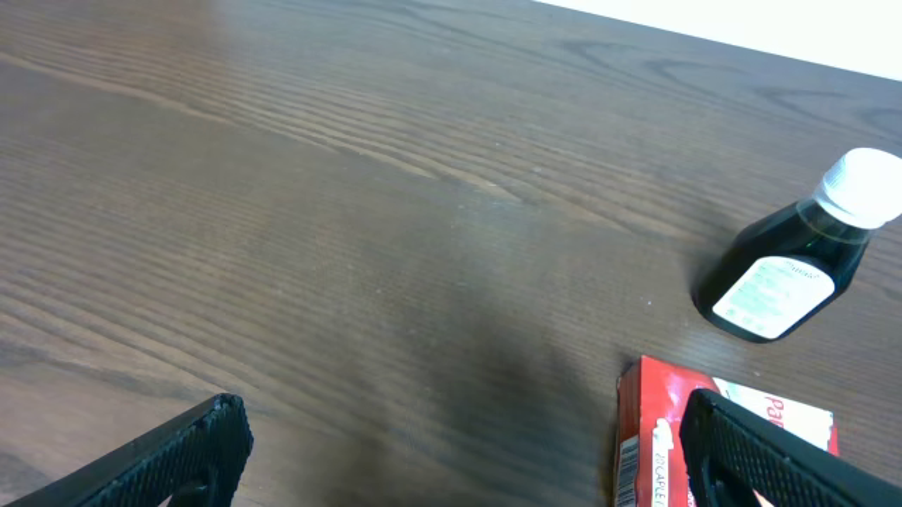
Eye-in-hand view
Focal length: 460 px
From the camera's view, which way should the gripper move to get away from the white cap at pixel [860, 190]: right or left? left
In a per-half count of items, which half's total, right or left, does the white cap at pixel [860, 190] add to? right
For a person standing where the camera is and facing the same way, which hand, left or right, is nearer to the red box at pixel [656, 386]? right
